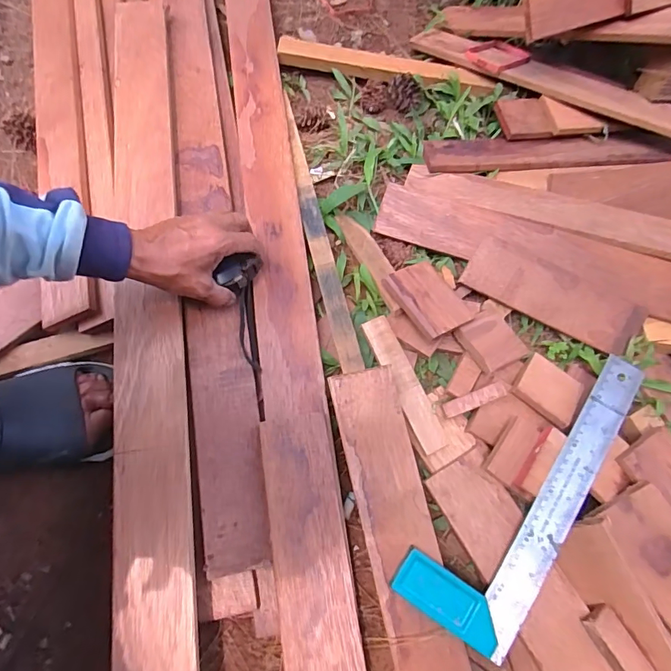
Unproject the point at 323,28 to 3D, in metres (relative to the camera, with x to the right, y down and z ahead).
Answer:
(-0.020, -0.480, 0.682)

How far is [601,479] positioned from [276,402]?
32.7cm

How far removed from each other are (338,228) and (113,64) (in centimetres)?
36.0

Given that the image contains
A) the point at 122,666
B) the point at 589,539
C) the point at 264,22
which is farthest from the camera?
the point at 264,22

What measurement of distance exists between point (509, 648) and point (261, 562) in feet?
0.752

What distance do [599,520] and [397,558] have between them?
0.607 feet

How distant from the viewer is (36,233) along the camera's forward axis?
1.071 feet

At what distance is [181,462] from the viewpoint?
405 mm

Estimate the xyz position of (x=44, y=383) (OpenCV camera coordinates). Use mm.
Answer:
(-300, 49, 451)

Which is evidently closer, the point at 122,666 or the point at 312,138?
the point at 122,666

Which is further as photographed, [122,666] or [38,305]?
[38,305]

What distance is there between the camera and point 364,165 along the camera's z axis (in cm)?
57.3

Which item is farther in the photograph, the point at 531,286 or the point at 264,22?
the point at 264,22

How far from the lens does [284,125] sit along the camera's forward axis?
0.569 m

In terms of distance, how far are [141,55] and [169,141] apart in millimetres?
141

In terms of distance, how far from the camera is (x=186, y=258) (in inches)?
15.79

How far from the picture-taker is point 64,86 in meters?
0.546

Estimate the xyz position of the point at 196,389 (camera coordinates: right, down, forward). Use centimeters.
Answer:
(-14.2, 5.5, 44.8)

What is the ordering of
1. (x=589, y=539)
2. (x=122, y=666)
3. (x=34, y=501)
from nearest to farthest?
1. (x=122, y=666)
2. (x=589, y=539)
3. (x=34, y=501)

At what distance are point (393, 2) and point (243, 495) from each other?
30.56 inches

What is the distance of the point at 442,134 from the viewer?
612 millimetres

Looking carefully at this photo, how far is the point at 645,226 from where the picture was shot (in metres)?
0.526

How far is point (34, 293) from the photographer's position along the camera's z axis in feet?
1.596
